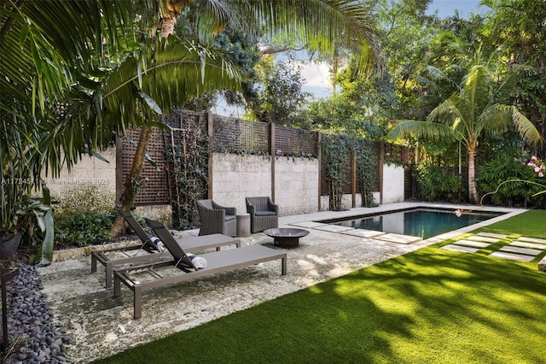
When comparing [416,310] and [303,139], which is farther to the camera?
[303,139]

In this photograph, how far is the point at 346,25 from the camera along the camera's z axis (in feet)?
17.1

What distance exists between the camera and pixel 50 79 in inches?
70.2

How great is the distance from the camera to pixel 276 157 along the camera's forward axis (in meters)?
10.5

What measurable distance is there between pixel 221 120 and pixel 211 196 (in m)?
2.23

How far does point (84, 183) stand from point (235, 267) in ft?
15.7

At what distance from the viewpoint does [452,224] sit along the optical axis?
958 centimetres

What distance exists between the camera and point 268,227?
298 inches

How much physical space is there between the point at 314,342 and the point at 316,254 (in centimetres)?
290

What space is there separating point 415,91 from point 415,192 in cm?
596

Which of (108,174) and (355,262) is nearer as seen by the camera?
(355,262)

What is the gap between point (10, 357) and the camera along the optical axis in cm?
220

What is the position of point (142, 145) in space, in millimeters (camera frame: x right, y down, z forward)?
(-2601, -720, 6102)

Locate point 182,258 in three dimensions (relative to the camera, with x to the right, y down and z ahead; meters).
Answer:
(-1.06, 0.89, 3.59)

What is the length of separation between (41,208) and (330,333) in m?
4.57

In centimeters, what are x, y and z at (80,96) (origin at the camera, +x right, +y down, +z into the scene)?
(-227, -100, 363)

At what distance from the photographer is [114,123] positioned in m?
4.05

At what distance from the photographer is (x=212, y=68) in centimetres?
405

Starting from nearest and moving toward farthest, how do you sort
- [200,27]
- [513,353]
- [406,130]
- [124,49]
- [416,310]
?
[513,353]
[416,310]
[124,49]
[200,27]
[406,130]

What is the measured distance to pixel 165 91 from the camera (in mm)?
4074

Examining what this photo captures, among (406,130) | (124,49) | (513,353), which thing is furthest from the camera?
(406,130)

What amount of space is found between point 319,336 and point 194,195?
6.11 m

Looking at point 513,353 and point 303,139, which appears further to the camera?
point 303,139
